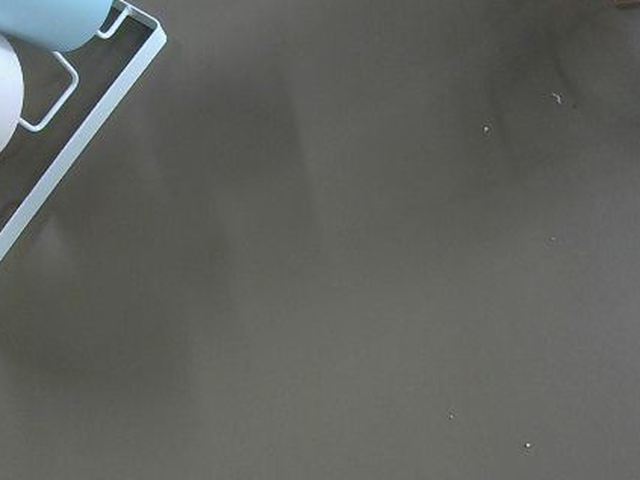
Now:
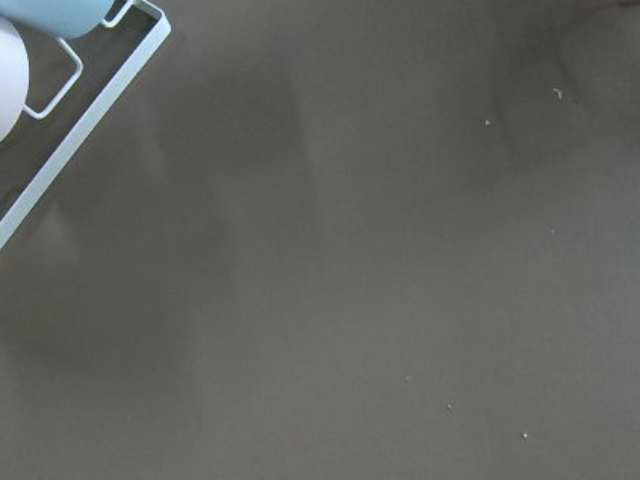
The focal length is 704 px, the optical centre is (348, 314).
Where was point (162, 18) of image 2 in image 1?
[158, 28]
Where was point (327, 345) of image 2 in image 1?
[327, 356]
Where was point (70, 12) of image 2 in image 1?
[64, 25]
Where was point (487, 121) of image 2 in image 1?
[486, 128]
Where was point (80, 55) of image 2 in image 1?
[76, 67]
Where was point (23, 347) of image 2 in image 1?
[22, 361]
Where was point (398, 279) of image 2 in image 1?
[398, 288]
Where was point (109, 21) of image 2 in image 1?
[104, 33]
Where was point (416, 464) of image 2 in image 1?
[418, 474]
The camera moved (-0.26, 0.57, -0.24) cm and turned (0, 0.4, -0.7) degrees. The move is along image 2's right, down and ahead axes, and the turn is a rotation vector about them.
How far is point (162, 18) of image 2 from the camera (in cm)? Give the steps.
Same point in image 1: (158, 28)
Lens distortion: small
With the camera's turn undone = (158, 28) rotated by (0, -0.4, 0.7) degrees = (156, 25)
Parallax in y = 25 - 18 = 7 px, too small to triangulate
Estimated depth ~ 43.9 cm
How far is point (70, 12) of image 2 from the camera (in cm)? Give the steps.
Same point in image 1: (64, 25)
Lens distortion: small
With the camera's turn undone = (64, 25) rotated by (0, -0.4, 0.7) degrees = (62, 21)
Parallax in y = 21 - 12 = 9 px, too small to triangulate
Estimated depth ~ 34.8 cm
